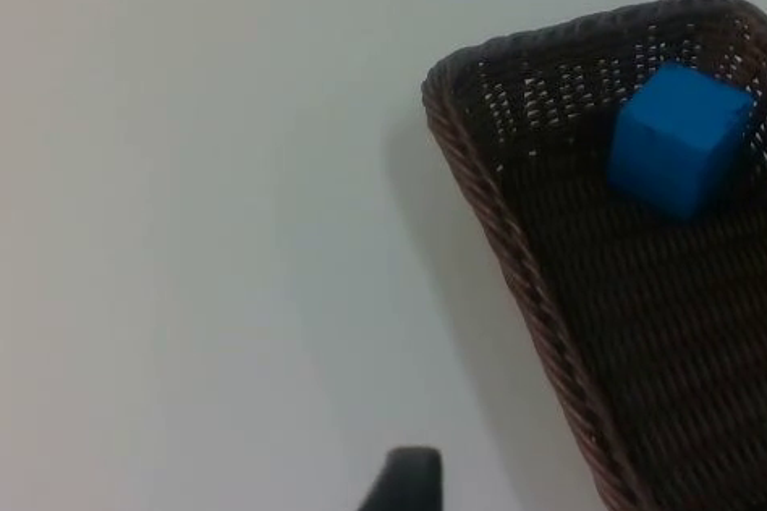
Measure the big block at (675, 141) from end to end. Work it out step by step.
True size ≈ 7.1 cm
Edges: (648, 206), (705, 75)
Size in the image = √((705 − 648)² + (206 − 75)²) = 143 px
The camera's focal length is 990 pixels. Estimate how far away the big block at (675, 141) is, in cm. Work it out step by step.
Distance from the camera = focal length × true size / size in the image = 990 × 7.1 / 143 = 49.2 cm
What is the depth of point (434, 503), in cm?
13.7
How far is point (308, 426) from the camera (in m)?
0.446
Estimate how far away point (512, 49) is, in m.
0.521
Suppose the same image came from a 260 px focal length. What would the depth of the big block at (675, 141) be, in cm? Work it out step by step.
Distance from the camera = focal length × true size / size in the image = 260 × 7.1 / 143 = 12.9 cm
